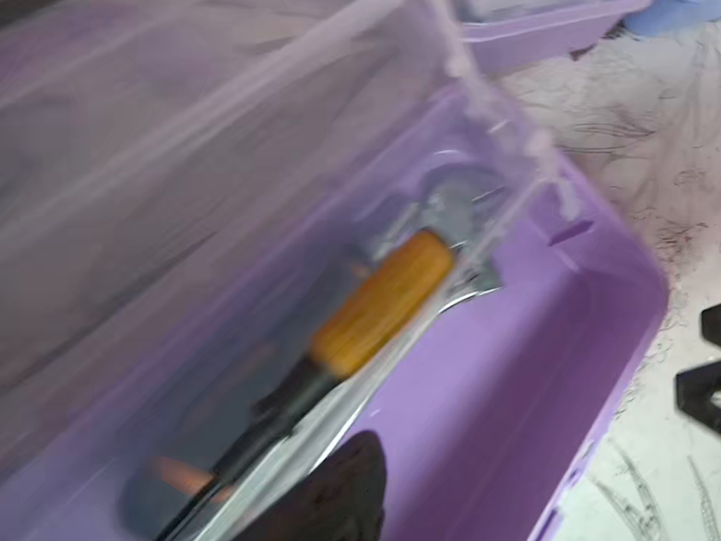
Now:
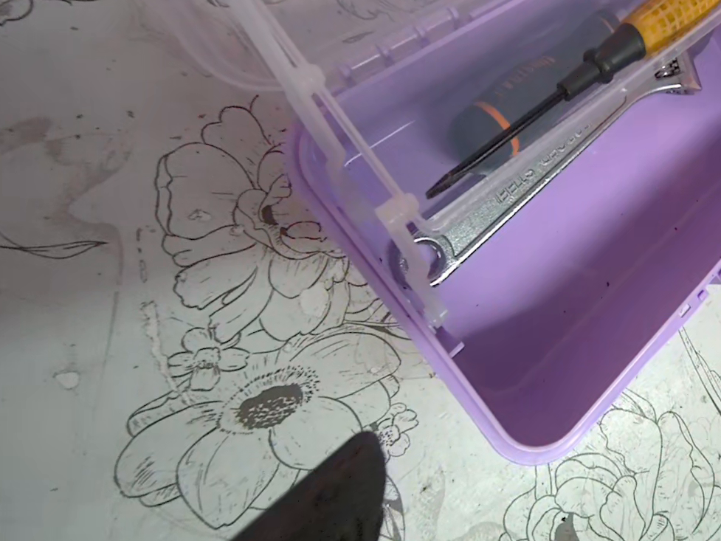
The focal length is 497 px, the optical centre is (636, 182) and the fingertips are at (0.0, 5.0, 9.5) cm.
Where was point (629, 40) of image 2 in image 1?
[309, 380]
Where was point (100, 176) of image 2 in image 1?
out of view
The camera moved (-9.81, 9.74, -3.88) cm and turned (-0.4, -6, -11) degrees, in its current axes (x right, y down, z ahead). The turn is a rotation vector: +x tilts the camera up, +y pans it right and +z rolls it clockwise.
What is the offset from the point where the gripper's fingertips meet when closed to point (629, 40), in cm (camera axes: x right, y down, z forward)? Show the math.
Same point in image 1: (309, 380)
Lens distortion: small
With the camera's turn undone = (309, 380) rotated by (0.4, 6, 11) degrees = (351, 307)
Shift in x = 351 - 629 = -278 px
Pixels from centre = 351 - 636 = -285 px
Depth = (focal length × move right - pixels from centre × move ahead) / shift = (497 × (-9.81) - (-285) × (-3.88)) / (-278) = (-4875.57 - 1105.8) / (-278) = -5981.37 / (-278) = 21.5 cm
Right of the camera ≈ -0.3 cm
Down from the camera ≈ -5.7 cm
Offset = (right, down, depth) - fingertips = (-0.3, -5.7, 21.5) - (0.0, 5.0, 9.5) = (-0.3, -10.7, 12.0) cm
If I closed now, would that point be between the fingertips? no
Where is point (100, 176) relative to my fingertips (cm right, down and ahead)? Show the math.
Same point in image 1: out of view, so can't triangulate
Estimated depth ≈ 19.8 cm
Right of the camera = (x - centre x) × depth / focal length = (100 - 636) × 19.8 / 497 = -21.4 cm
Down from the camera = (y - centre y) × depth / focal length = (176 - 182) × 19.8 / 497 = -0.2 cm
Offset = (right, down, depth) - fingertips = (-21.4, -0.2, 19.8) - (0.0, 5.0, 9.5) = (-21.4, -5.2, 10.3) cm
If I closed now, would that point be between the fingertips? no
